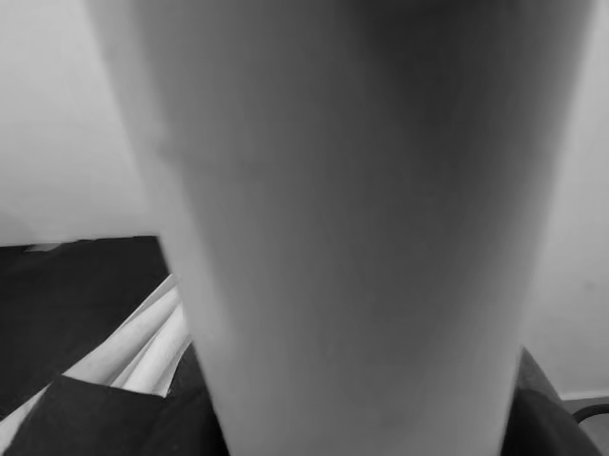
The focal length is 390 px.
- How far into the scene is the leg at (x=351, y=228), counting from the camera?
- Approx. 5.1 cm.
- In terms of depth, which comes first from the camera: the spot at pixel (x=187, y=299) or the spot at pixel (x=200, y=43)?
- The spot at pixel (x=200, y=43).
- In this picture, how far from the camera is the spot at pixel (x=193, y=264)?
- Approx. 6.5 cm.
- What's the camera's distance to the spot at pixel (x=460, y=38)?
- Approx. 4.5 cm.
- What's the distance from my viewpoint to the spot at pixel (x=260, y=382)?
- Approx. 6.4 cm.
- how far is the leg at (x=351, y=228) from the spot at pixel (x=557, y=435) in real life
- Approx. 4.9 cm.
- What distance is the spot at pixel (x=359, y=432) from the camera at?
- Approx. 6.3 cm.
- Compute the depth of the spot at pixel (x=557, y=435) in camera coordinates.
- Approx. 6.2 cm.
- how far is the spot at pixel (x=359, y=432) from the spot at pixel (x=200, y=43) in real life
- Approx. 6.3 cm.
